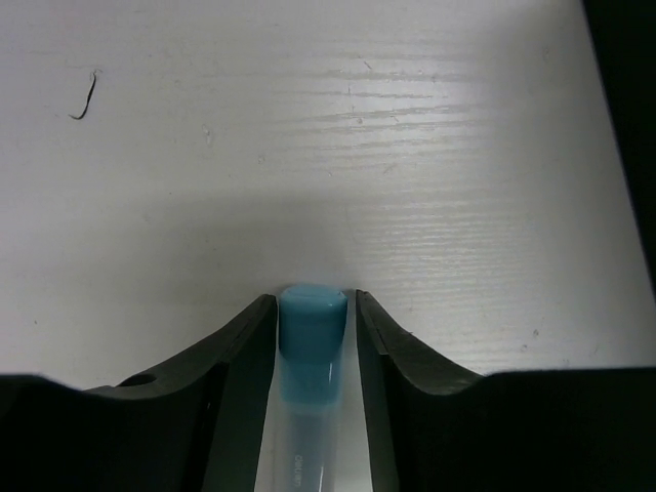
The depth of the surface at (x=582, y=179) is 14.4 centimeters.
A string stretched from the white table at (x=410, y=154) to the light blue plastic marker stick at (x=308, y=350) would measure 7.7 centimeters.
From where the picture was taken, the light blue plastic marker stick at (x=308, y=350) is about 14.0 centimeters away.
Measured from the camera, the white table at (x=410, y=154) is 14.2 centimeters away.
